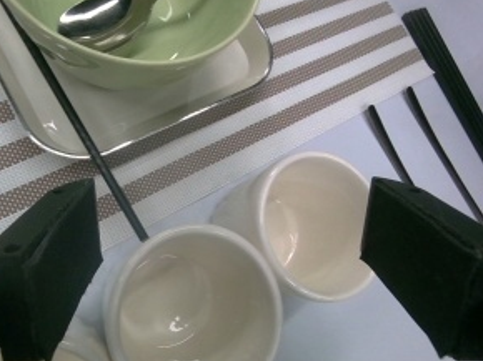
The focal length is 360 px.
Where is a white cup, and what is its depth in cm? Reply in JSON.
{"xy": [194, 308], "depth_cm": 18.5}
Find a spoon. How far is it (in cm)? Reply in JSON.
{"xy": [109, 15], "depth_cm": 17.9}
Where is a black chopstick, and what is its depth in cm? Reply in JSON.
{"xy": [80, 133], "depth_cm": 17.2}
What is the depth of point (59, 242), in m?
0.073
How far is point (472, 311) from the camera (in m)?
0.067
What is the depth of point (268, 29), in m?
0.251
